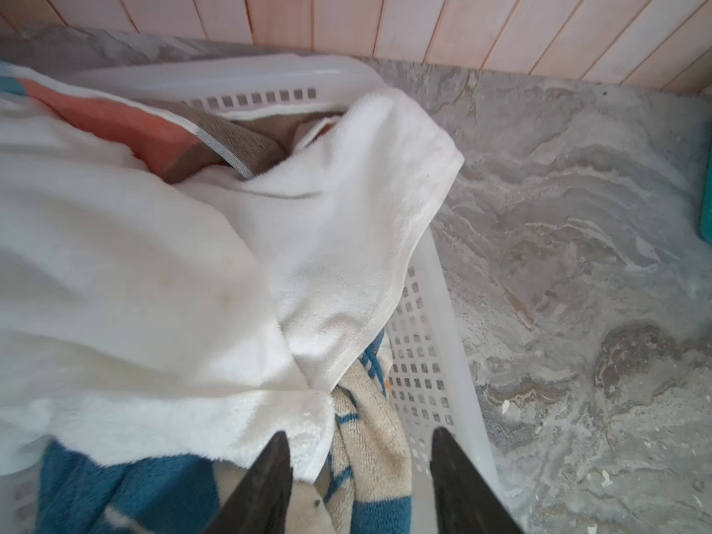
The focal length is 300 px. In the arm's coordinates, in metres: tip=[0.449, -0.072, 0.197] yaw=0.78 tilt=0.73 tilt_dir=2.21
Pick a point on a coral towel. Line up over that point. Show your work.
Coral towel: at (126, 123)
Spot straight below the gripper: (335, 401)
Gap right in the image ~ -0.139 m
Gap up in the image ~ 0.165 m
Image right, in the arm's axes = (cos(yaw), sin(yaw)) = (cos(0.78), sin(0.78)) = (0.711, 0.703)
Image up, in the arm's axes = (-sin(yaw), cos(yaw)) = (-0.703, 0.711)
Move = gap right * image right + gap up * image up = -0.139 * (0.711, 0.703) + 0.165 * (-0.703, 0.711) = (-0.215, 0.020) m
Target = tip + move = (0.449, -0.072) + (-0.215, 0.020) = (0.234, -0.052) m
Length of the move = sqrt((-0.215)**2 + 0.020**2) = 0.216 m
Lined up before the move (within 0.02 m)? 0.216 >= 0.02, so no
